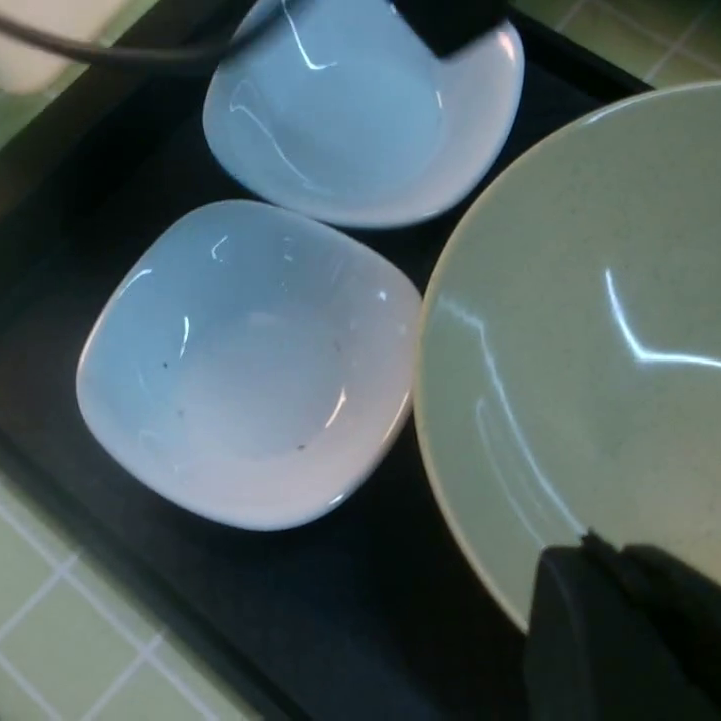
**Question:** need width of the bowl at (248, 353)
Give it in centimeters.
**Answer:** Just about 13.0 centimeters.

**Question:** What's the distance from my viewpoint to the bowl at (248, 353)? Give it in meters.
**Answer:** 0.387 meters, roughly.

